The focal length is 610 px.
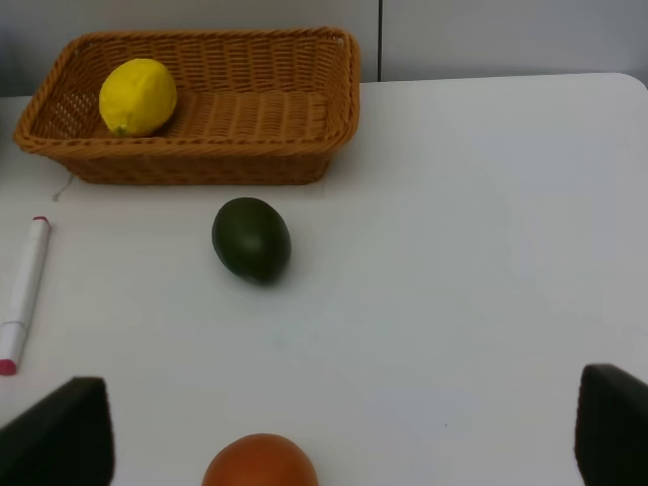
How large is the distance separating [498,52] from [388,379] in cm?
46.1

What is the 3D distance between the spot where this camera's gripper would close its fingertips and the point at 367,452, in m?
0.30

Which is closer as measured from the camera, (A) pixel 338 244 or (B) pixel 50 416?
(B) pixel 50 416

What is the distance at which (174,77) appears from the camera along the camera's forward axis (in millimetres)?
716

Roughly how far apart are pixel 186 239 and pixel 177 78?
10.44 inches

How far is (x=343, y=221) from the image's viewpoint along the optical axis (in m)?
0.54

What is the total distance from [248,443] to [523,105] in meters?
0.48

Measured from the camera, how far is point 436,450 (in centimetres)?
39.7

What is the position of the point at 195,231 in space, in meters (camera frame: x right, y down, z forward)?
(-0.112, -0.014, 0.545)

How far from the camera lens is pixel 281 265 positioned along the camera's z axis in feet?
1.57

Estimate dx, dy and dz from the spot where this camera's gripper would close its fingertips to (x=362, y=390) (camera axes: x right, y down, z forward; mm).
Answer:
(24, 69, 308)

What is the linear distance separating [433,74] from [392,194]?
0.829ft

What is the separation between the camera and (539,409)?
41.2 cm

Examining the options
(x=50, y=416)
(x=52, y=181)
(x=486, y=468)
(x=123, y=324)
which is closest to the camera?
(x=50, y=416)

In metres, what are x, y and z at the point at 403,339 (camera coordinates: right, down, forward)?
(0.061, 0.069, 0.454)

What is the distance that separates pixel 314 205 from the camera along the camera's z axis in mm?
561

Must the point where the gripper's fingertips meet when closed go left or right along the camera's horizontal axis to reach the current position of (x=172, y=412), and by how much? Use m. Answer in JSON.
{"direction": "left", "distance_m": 0.108}

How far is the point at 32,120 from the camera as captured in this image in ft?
1.88

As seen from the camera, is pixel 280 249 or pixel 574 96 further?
pixel 574 96

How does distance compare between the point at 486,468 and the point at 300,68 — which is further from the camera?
the point at 300,68

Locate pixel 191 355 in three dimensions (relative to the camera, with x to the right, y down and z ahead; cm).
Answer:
(-9.6, 8.1, 45.4)

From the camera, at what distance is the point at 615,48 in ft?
2.32

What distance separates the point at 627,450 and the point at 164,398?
375 millimetres

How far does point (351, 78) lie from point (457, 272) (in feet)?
0.74

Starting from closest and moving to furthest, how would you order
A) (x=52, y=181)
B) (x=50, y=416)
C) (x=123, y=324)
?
(x=50, y=416), (x=123, y=324), (x=52, y=181)

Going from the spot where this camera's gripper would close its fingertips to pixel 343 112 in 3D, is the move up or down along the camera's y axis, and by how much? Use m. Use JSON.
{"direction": "up", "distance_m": 0.153}

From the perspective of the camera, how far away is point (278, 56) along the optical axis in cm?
69.1
